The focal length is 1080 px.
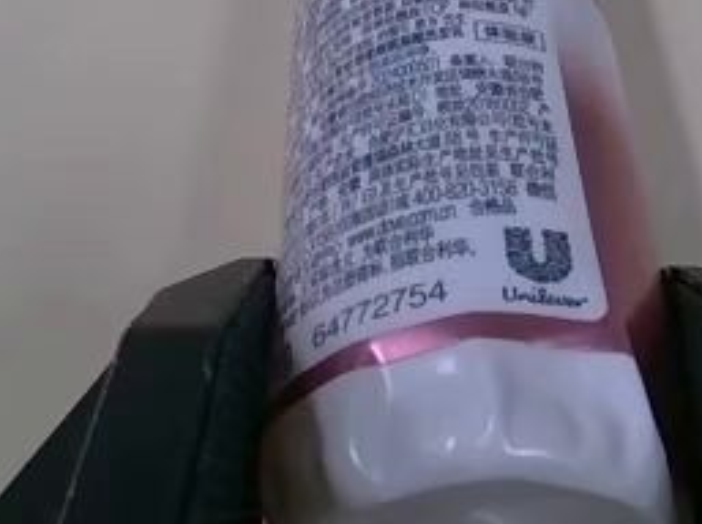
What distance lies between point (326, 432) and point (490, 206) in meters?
0.023

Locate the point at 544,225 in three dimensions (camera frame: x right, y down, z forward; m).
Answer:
(0.016, -0.003, 0.089)

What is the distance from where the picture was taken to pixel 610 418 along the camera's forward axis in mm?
81

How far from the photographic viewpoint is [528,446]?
0.254 feet

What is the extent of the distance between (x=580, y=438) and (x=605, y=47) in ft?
0.176

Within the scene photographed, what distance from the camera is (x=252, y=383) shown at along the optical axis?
0.285 ft

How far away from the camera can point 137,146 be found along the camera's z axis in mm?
155

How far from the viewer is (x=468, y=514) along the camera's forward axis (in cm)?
8.0

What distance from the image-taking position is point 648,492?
0.265ft

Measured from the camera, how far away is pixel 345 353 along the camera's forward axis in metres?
0.085

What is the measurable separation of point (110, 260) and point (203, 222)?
1.3cm

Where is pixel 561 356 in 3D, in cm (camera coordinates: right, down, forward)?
(1.6, 0.7, 8.2)

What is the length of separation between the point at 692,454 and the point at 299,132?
4.9 cm

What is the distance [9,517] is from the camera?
6.8 centimetres

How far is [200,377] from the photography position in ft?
0.249

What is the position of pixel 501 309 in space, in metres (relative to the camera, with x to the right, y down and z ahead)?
(0.012, 0.004, 0.083)
